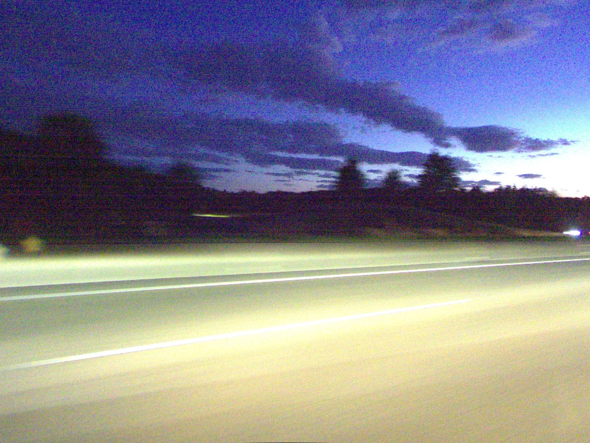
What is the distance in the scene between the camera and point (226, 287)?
7939 mm

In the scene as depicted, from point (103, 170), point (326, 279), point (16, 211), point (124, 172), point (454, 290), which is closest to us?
point (454, 290)

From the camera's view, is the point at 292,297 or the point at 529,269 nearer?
the point at 292,297

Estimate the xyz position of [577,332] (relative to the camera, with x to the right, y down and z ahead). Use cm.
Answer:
(400, 151, 520)

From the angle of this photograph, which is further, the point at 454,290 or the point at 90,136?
the point at 90,136

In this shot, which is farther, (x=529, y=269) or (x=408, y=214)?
(x=408, y=214)

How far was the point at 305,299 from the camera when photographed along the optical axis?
696 cm

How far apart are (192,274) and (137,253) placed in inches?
55.3

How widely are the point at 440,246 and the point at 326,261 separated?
579 cm

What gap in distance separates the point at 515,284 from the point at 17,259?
11.5 metres

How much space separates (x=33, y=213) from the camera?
29.7 m

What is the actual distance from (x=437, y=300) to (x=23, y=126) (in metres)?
50.8

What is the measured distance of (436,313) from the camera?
20.0ft

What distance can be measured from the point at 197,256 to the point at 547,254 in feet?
59.5

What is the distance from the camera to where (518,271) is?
39.9 ft

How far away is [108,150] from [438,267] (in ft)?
139

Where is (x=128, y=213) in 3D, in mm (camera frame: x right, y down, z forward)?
(-17826, -801, 38635)

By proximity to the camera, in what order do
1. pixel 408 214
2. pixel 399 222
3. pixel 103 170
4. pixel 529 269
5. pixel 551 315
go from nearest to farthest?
pixel 551 315, pixel 529 269, pixel 103 170, pixel 399 222, pixel 408 214

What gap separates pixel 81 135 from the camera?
133ft

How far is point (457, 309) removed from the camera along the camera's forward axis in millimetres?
6388

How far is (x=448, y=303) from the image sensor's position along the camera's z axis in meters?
6.86

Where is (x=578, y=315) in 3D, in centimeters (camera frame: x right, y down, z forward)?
(478, 153, 620)

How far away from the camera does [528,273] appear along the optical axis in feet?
37.8
